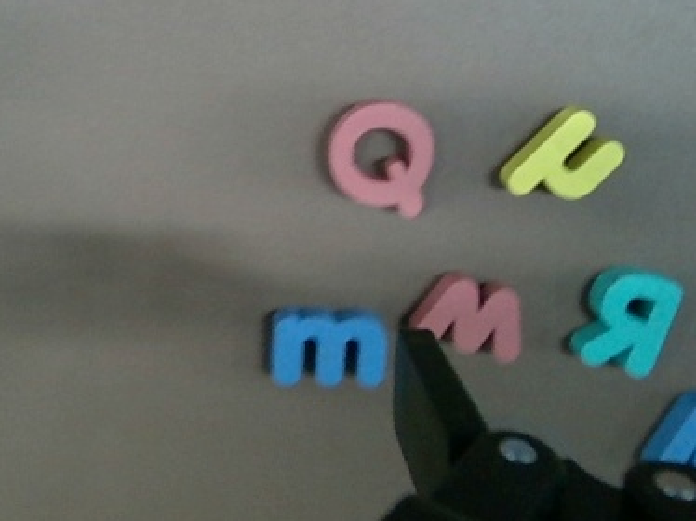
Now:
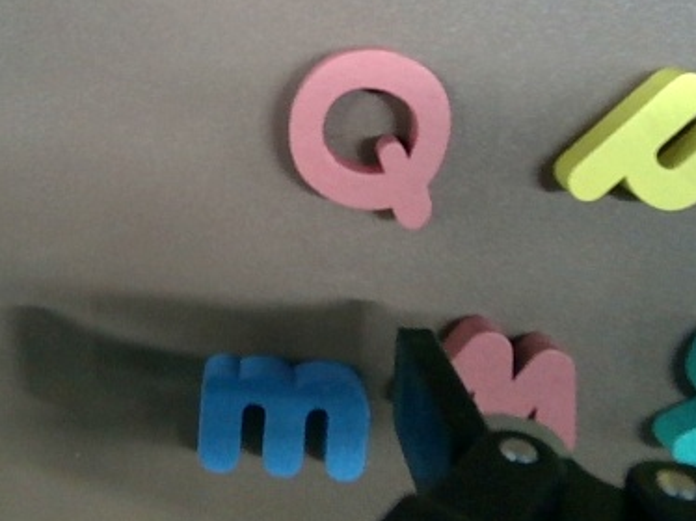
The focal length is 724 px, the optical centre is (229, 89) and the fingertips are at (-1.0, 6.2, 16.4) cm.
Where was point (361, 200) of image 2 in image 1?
[377, 199]
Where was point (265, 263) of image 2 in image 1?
[314, 243]
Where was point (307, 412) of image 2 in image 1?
[346, 341]
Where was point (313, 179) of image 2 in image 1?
[346, 187]
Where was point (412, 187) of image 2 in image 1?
[410, 190]
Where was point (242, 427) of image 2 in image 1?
[303, 354]
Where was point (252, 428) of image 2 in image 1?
[309, 354]
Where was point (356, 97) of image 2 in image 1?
[372, 133]
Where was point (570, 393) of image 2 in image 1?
[516, 320]
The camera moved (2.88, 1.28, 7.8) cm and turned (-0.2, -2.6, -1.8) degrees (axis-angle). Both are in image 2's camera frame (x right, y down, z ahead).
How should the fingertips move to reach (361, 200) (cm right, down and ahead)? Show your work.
Same point in image 1: (377, 199)
Lens distortion: small
With the camera's turn undone = (377, 199) rotated by (0.2, 2.6, 1.8) degrees = (408, 203)
Shift in x = 408 - 361 = 47 px
Pixels from centre = 408 - 229 = 179 px
Depth = (focal length * move right - pixels from centre * move ahead) / shift = (724 * 2.88 - 179 * 7.8) / 47 = (2085.12 - 1396.2) / 47 = 688.92 / 47 = 14.7 cm
Right of the camera = (x - centre x) * depth / focal length = (361 - 229) * 14.7 / 724 = 2.7 cm
Down from the camera = (y - centre y) * depth / focal length = (200 - 89) * 14.7 / 724 = 2.3 cm
From the fingertips = (right, down, depth) - fingertips = (2.7, 2.3, 14.7) - (-1.0, 6.2, 16.4) = (3.7, -3.9, -1.7) cm
Between the fingers? no
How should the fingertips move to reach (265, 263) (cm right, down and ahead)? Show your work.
Same point in image 1: (314, 243)
Lens distortion: small
With the camera's turn undone = (314, 243) rotated by (0.2, 2.6, 1.8) degrees = (343, 244)
Shift in x = 343 - 265 = 78 px
Pixels from centre = 343 - 229 = 114 px
Depth = (focal length * move right - pixels from centre * move ahead) / shift = (724 * 2.88 - 114 * 7.8) / 78 = (2085.12 - 889.2) / 78 = 1195.92 / 78 = 15.3 cm
Right of the camera = (x - centre x) * depth / focal length = (265 - 229) * 15.3 / 724 = 0.8 cm
Down from the camera = (y - centre y) * depth / focal length = (263 - 89) * 15.3 / 724 = 3.7 cm
From the fingertips = (right, down, depth) - fingertips = (0.8, 3.7, 15.3) - (-1.0, 6.2, 16.4) = (1.8, -2.5, -1.1) cm
Between the fingers? no
